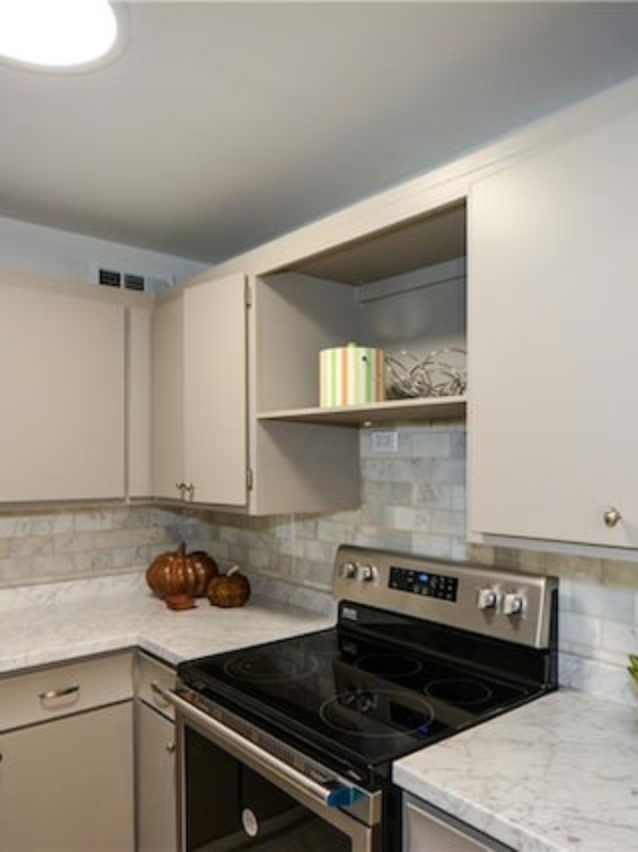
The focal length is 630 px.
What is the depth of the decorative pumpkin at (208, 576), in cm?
252.4
